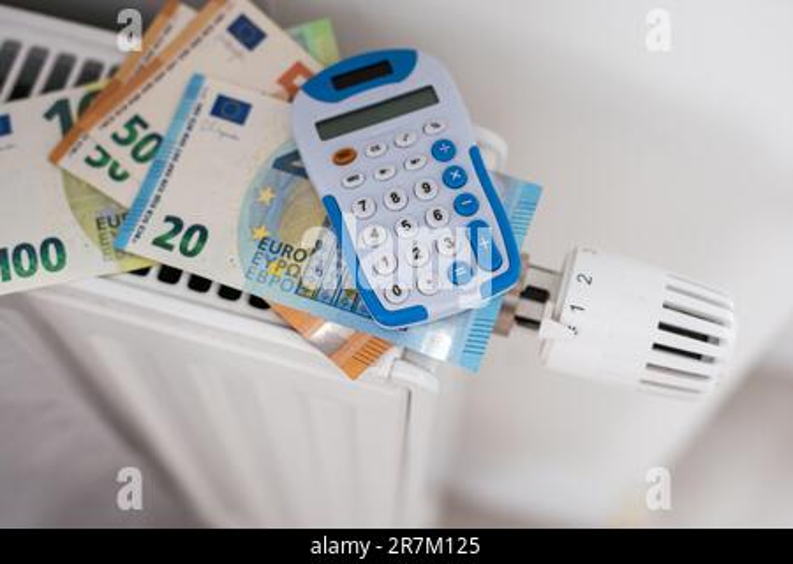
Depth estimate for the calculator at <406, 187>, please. About 426mm
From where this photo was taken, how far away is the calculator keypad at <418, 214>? About 422mm
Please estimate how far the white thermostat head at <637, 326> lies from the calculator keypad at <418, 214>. About 91mm
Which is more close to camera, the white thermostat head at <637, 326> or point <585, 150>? The white thermostat head at <637, 326>
